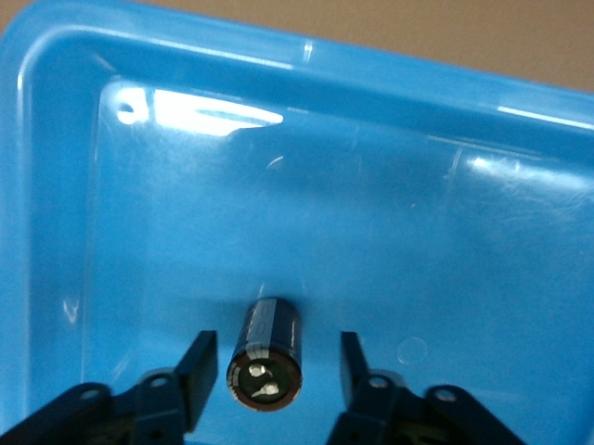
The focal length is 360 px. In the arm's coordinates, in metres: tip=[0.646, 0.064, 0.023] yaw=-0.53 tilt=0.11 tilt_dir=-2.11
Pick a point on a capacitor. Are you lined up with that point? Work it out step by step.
Capacitor: at (266, 347)
Going straight down, the gripper lands at: (277, 362)
Gap right in the image ~ -0.003 m
Gap up in the image ~ 0.020 m
Image right, in the arm's axes = (cos(yaw), sin(yaw)) = (cos(-0.53), sin(-0.53)) = (0.863, -0.506)
Image up, in the arm's axes = (-sin(yaw), cos(yaw)) = (0.506, 0.863)
Move = gap right * image right + gap up * image up = -0.003 * (0.863, -0.506) + 0.020 * (0.506, 0.863) = (0.008, 0.019) m
New position = tip + move = (0.646, 0.064) + (0.008, 0.019) = (0.654, 0.083) m
Length of the move = sqrt(0.008**2 + 0.019**2) = 0.021 m
Lined up (within 0.02 m)? 0.021 >= 0.02, so no
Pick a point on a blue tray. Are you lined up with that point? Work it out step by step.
Blue tray: at (56, 185)
Going straight down, the gripper lands at: (277, 362)
Gap right in the image ~ -0.093 m
Gap up in the image ~ 0.082 m
Image right, in the arm's axes = (cos(yaw), sin(yaw)) = (cos(-0.53), sin(-0.53)) = (0.863, -0.506)
Image up, in the arm's axes = (-sin(yaw), cos(yaw)) = (0.506, 0.863)
Move = gap right * image right + gap up * image up = -0.093 * (0.863, -0.506) + 0.082 * (0.506, 0.863) = (-0.039, 0.118) m
New position = tip + move = (0.646, 0.064) + (-0.039, 0.118) = (0.607, 0.182) m
Length of the move = sqrt((-0.039)**2 + 0.118**2) = 0.124 m
Lined up (within 0.02 m)? 0.124 >= 0.02, so no
